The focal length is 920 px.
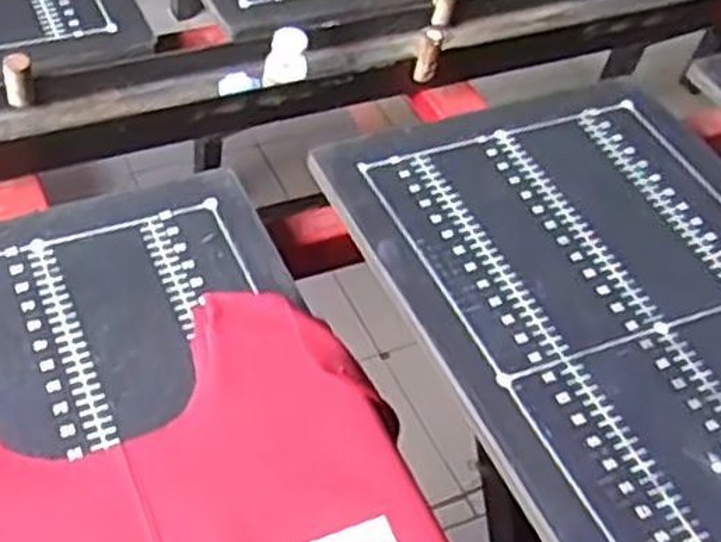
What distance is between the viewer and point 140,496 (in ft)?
2.098

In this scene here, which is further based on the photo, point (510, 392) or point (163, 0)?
point (163, 0)

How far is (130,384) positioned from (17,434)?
0.304 feet

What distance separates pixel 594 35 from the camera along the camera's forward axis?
1121 mm

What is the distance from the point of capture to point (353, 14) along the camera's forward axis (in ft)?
3.362

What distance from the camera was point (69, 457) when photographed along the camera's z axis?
654 mm

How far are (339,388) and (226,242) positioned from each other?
17.8 centimetres

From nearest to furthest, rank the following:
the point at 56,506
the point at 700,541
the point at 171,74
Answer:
the point at 56,506, the point at 700,541, the point at 171,74

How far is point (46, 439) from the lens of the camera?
657 millimetres

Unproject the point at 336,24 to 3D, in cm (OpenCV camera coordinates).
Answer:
(-2.7, -27.3, 102.2)

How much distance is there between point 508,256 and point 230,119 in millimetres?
297

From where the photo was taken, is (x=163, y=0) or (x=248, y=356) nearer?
(x=248, y=356)

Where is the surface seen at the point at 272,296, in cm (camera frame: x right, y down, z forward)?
(-7.4, 2.1, 76.4)

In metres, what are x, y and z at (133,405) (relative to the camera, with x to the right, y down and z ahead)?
(-0.172, 0.102, 0.688)

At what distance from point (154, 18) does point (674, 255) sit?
1.864 metres

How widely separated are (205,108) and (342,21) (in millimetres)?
223

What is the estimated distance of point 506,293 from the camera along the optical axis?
841 mm

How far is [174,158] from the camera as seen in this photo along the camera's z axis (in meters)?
2.272

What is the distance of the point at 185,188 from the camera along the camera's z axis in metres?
0.849

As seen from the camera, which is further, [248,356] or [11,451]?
[248,356]

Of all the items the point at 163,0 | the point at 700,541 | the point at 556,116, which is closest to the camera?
the point at 700,541

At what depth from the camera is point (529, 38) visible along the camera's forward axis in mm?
1120

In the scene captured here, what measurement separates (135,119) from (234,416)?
345 mm
